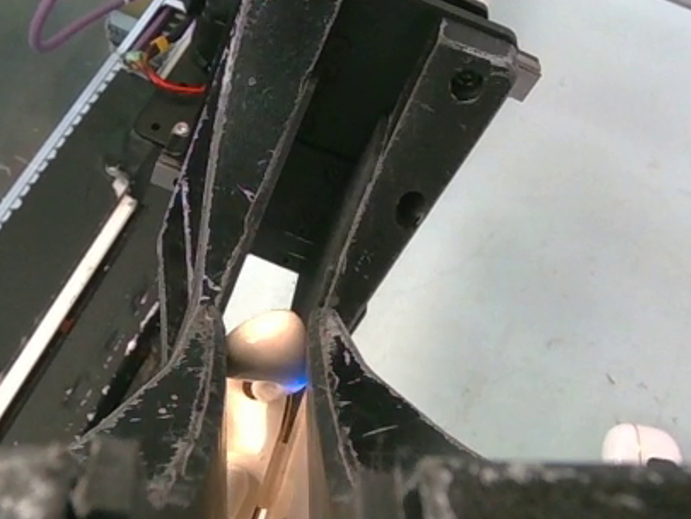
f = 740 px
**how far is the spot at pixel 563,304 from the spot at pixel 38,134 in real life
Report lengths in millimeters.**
379 millimeters.

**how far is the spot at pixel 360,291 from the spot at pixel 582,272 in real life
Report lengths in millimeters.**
371 millimeters.

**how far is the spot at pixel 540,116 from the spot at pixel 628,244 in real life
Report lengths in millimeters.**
116 millimeters.

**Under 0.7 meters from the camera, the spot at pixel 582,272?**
Yes.

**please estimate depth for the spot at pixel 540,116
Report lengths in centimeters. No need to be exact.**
57 centimeters.

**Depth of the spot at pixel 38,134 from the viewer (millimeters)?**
496 millimeters.

